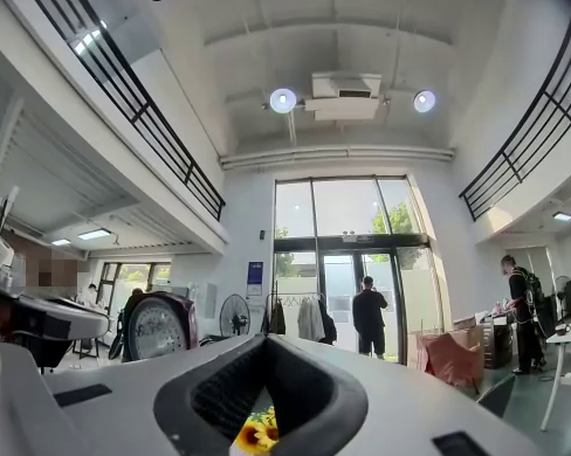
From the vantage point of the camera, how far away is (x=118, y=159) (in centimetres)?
129.6

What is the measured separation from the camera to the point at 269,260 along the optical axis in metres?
3.382

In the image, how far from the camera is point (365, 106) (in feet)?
11.130

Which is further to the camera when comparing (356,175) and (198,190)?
(356,175)

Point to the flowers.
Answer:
[254,427]

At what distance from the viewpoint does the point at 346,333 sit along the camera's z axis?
2.838 m

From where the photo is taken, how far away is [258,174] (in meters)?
4.481

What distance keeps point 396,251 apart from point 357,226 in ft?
3.246

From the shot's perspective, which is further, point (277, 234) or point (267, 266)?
point (277, 234)

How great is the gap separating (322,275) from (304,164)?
2724 mm

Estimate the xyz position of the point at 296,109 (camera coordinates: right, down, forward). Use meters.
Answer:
(0.319, -2.997, 4.133)

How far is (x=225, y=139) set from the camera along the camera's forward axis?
4202mm

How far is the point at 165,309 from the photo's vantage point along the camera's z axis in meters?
0.324

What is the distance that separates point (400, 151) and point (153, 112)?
511.6cm

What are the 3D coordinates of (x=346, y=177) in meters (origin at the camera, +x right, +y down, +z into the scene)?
(1.581, -1.324, 4.479)

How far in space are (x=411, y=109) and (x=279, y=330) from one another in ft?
19.836

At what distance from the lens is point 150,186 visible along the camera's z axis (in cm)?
173.5

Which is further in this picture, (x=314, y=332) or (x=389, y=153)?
(x=389, y=153)
